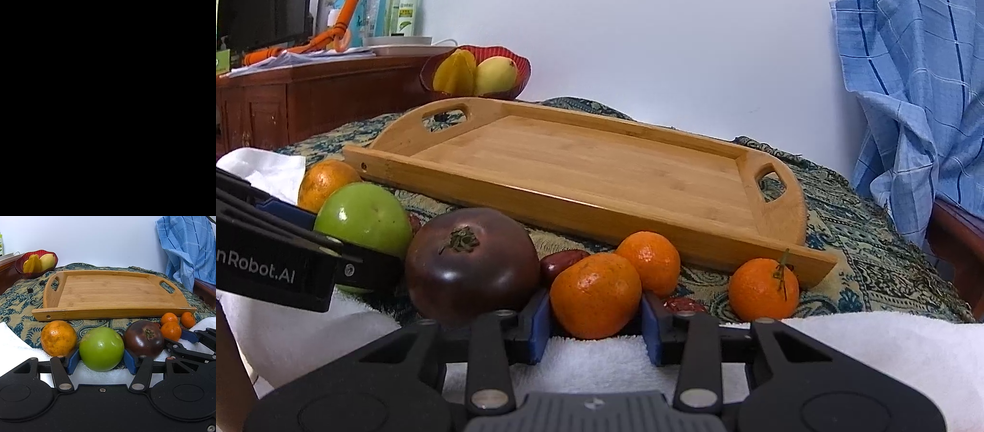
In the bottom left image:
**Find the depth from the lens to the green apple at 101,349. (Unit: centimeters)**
13.0 cm.

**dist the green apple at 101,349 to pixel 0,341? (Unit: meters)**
0.183 m.

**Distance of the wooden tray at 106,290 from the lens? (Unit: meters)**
0.322 m.

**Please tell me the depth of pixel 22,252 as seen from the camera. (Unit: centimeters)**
56.6 cm.

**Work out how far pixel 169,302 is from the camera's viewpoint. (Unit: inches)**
12.1 in.

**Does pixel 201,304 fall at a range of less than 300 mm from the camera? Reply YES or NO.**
NO.

